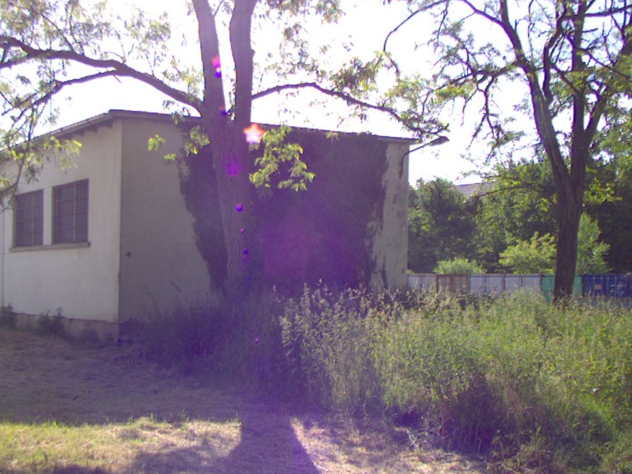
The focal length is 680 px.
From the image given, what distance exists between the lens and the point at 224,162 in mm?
11768

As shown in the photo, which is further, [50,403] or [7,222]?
[7,222]

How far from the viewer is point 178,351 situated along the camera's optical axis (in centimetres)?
1049

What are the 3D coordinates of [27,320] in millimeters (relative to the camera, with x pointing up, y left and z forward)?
(-1960, 7094, 15924)

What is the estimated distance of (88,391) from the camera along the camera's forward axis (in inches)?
317

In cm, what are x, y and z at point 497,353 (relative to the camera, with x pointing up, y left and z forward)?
(-120, -193, 740)

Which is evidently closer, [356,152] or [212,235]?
[212,235]

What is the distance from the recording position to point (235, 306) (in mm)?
9697

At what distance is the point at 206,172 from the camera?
14.7 m

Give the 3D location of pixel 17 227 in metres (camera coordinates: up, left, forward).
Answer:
(0.26, 7.70, 16.84)

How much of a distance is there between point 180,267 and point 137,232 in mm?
1266

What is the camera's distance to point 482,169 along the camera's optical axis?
19.7m

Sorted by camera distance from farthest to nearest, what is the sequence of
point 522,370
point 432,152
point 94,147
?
point 94,147, point 432,152, point 522,370

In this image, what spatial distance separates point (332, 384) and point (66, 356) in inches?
225

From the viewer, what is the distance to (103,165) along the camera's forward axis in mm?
13718

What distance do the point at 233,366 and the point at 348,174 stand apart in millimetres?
9817

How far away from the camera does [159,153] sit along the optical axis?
13984 millimetres

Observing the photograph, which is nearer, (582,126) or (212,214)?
(212,214)

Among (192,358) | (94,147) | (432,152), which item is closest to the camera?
(192,358)

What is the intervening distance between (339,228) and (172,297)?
18.7 feet

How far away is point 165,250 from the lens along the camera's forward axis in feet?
46.0

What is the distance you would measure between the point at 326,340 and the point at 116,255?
21.7 feet

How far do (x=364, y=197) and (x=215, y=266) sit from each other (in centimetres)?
539
